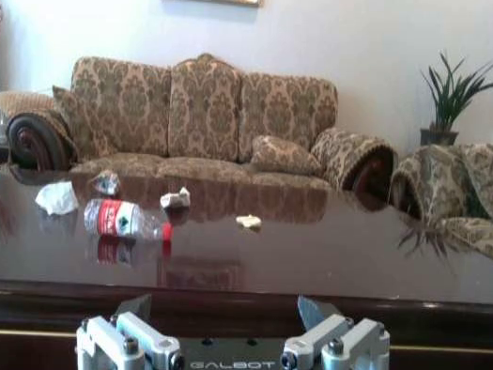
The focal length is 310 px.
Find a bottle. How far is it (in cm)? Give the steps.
Pixel: (108, 217)
Edge pixels: (85, 214), (171, 225)
Size in the image = sqrt((171 - 85)^2 + (225 - 214)^2) = 87 px
True size: about 21.4 cm
Distance from the camera = focal length * true size / size in the image = 310 * 21.4 / 87 = 76.3 cm
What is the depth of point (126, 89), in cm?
227.5
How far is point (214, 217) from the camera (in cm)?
96.2
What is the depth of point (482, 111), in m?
2.628
